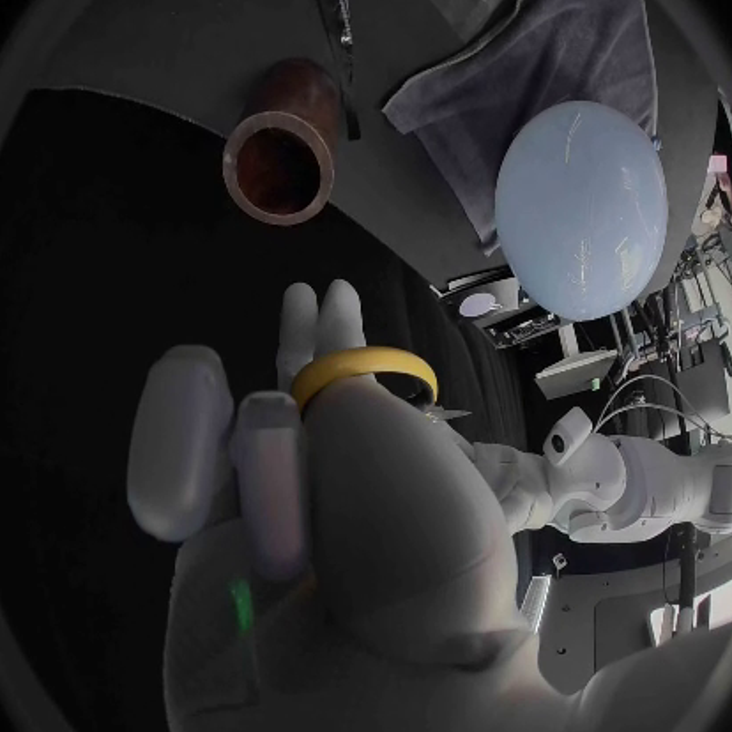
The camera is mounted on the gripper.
From where the picture was taken, the spot at column 356, row 115 is about 189 mm away.
In this image, the depth of the spot at column 412, row 151 is roughly 233 mm.
For the spot at column 529, row 393 versus the spot at column 232, row 177, the deeper object is the spot at column 529, row 393.
A string stretched from the spot at column 356, row 115 to the spot at column 412, row 151 would measure 78 mm.
The spot at column 522, row 154 lies at roughly 148 mm from the camera.
In this image, the depth of the spot at column 324, row 124 is roughly 136 mm.
